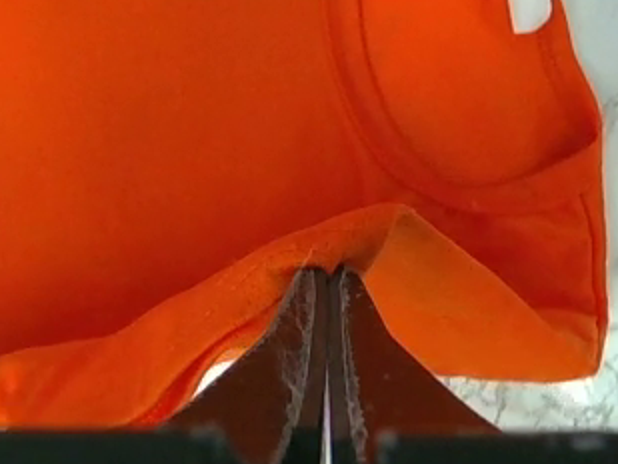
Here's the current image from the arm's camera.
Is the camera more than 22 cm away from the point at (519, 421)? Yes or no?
yes

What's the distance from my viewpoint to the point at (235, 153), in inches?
about 12.5 in

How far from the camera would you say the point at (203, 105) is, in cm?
about 31.8 cm

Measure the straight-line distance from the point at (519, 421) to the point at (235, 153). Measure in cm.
about 15.8 cm

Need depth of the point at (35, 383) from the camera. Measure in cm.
about 31.8 cm

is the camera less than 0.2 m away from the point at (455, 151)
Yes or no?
no

